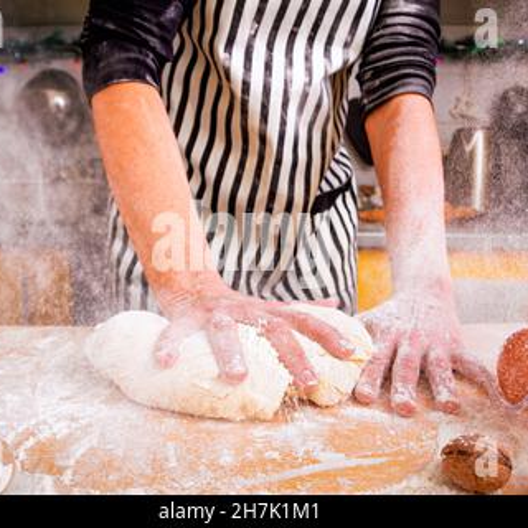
What is the distance between the camera and the walnut near (476, 464)? [inches]
25.1 in from the camera.
From the camera's point of view, is the spot at (489, 365) more than 13 in away? Reply YES or NO.
YES.
How far does the spot at (355, 438) lie from the point of view of this shot? [inches]
Somewhere near 28.0 in.
